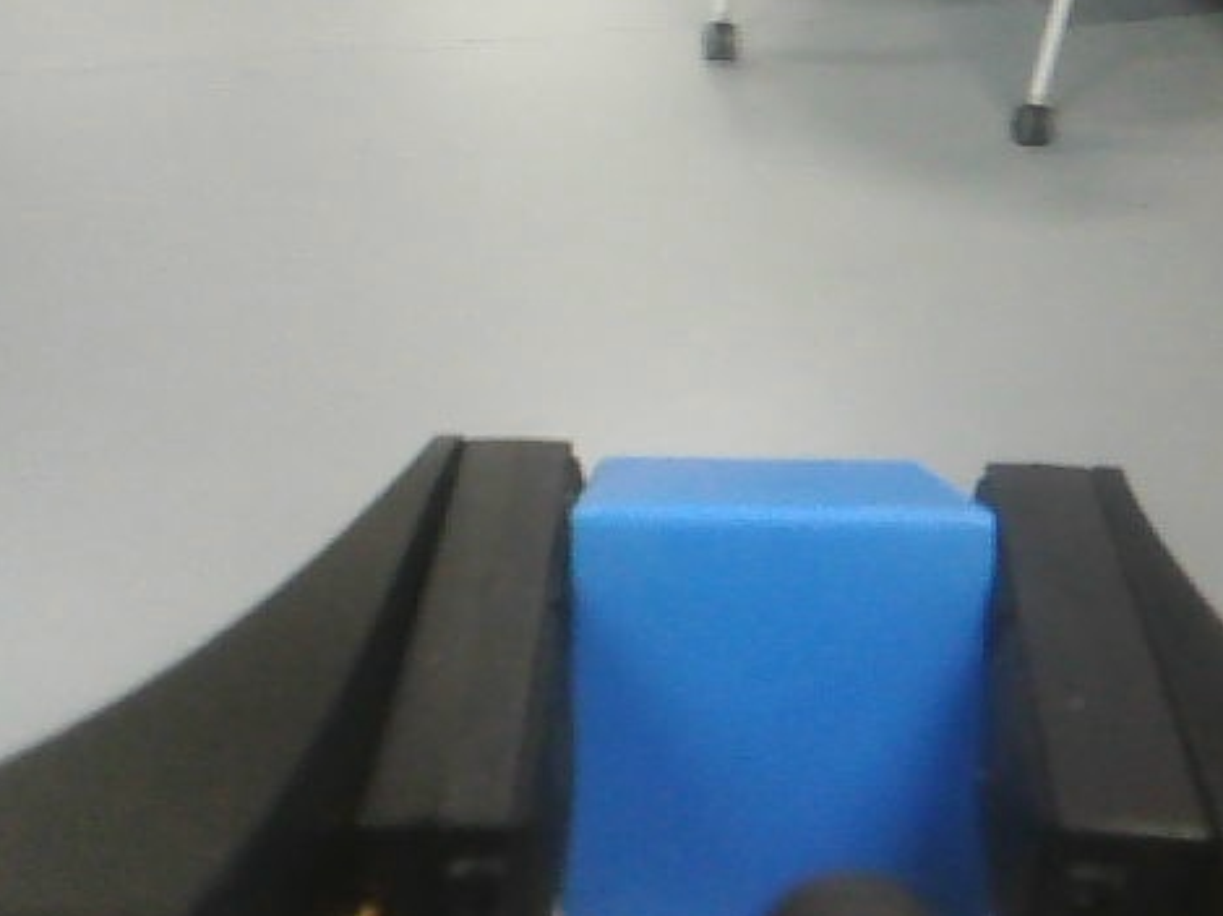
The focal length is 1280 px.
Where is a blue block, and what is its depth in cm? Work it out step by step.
Position in the image: (778, 692)
Opposite edges: (774, 900), (784, 461)
Size in pixels = √((784 − 774)² + (900 − 461)²) = 439 px
True size ≈ 3.8 cm
Depth = focal length × true size / size in pixels = 1280 × 3.8 / 439 = 11.1 cm
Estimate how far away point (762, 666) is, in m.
0.109
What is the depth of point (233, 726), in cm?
7.7
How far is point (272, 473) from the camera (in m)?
1.281
